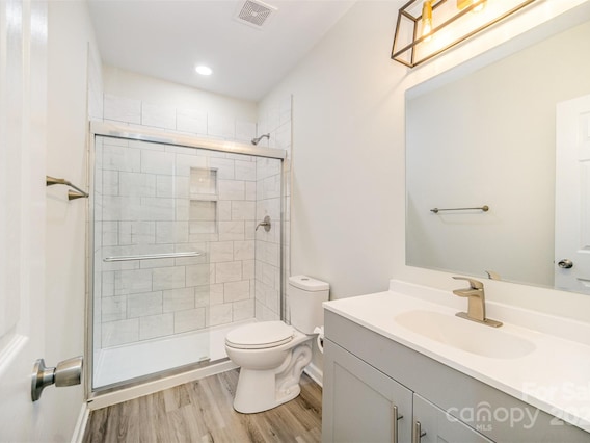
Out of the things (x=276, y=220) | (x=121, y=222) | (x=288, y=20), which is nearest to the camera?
(x=288, y=20)

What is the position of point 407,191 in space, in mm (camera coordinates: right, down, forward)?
(576, -151, 1370)

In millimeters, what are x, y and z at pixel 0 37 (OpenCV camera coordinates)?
(-404, -252, 372)

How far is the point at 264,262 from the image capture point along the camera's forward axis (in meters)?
2.86

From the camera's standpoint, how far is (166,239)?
92.5 inches

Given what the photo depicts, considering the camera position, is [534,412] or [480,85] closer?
[534,412]

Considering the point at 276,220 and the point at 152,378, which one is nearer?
the point at 152,378

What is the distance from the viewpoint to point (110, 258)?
2144 millimetres

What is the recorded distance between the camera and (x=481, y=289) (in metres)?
1.02

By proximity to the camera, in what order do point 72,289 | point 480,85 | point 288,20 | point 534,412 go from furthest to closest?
point 288,20 > point 72,289 > point 480,85 > point 534,412

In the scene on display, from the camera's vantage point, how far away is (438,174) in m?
1.27

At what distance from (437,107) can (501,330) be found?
0.98 meters

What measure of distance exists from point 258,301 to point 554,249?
8.37 ft

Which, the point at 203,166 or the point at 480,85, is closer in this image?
the point at 480,85

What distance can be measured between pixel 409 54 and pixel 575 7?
63 centimetres

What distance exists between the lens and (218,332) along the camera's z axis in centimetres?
270

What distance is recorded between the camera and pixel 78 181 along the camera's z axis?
1.55 metres

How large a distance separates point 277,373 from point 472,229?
4.91ft

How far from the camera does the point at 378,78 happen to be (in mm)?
1543

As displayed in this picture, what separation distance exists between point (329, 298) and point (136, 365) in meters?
1.55

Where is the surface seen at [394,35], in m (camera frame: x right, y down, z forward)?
(0.52, -0.97, 1.41)

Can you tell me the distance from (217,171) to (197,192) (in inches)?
11.9

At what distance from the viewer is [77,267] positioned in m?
1.53
